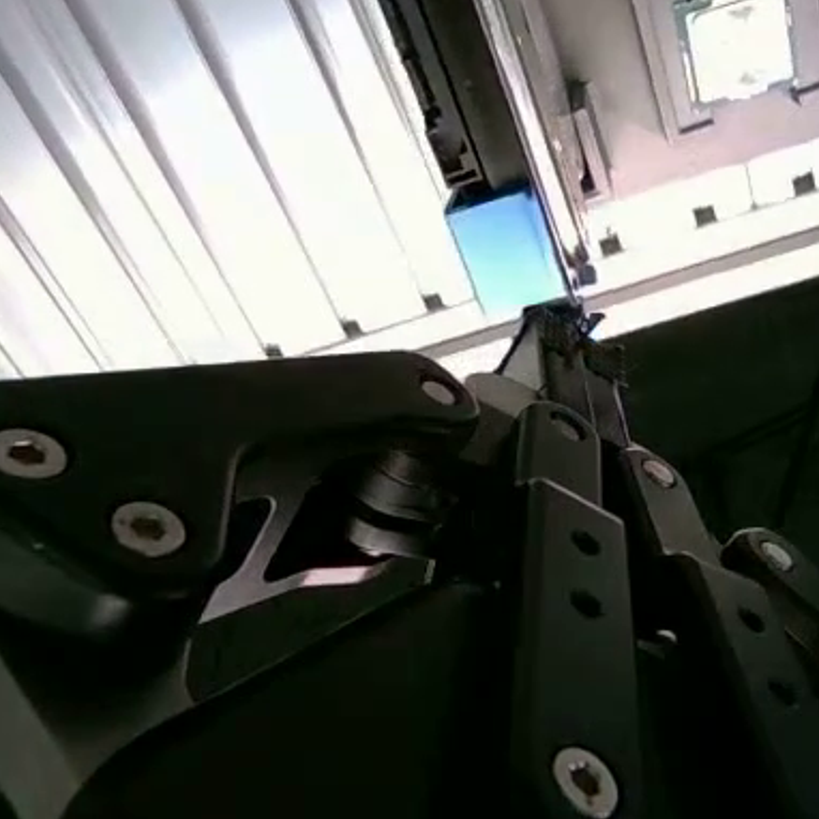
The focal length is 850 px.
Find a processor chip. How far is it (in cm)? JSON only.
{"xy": [736, 28], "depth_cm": 28.4}
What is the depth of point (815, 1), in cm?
28.2
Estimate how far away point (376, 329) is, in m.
0.375
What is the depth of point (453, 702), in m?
0.076
